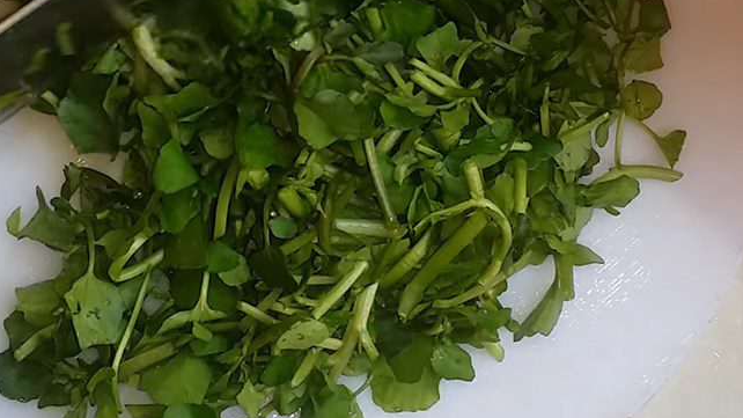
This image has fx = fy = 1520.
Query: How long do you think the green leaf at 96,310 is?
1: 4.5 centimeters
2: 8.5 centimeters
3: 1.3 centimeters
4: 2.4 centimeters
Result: 4: 2.4 centimeters
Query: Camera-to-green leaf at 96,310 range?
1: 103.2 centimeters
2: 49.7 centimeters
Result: 2: 49.7 centimeters
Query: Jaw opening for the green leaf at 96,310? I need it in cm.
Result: 1.7 centimeters.
